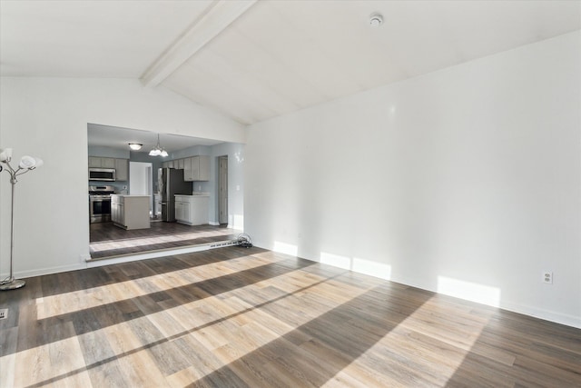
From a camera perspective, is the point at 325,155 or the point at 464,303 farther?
the point at 325,155

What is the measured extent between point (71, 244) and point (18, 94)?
83.5 inches

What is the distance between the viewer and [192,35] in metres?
3.34

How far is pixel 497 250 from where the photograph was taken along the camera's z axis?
2.99 m

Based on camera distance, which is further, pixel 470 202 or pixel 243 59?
pixel 243 59

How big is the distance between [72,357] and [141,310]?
0.81 metres

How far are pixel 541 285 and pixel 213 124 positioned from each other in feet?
17.6

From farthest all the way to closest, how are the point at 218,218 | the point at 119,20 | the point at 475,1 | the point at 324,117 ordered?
the point at 218,218
the point at 324,117
the point at 119,20
the point at 475,1

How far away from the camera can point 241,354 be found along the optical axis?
213cm

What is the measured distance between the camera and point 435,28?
275cm

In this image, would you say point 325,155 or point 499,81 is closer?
point 499,81

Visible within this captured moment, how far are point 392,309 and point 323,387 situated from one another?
1.43m

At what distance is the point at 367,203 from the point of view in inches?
160

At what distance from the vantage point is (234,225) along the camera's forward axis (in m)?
8.20

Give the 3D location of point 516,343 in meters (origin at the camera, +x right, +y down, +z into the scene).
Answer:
(1.79, 1.19, 2.30)

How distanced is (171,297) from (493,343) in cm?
308

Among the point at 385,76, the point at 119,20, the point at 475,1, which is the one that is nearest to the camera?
the point at 475,1

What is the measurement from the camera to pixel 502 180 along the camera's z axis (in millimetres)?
2947

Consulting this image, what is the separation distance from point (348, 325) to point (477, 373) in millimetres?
986

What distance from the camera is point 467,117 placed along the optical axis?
3.17 meters

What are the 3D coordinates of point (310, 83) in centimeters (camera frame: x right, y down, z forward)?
(28, -158, 413)

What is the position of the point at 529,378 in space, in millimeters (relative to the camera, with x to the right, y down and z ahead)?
(1558, 1201, 1891)

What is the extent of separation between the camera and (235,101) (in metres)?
5.13
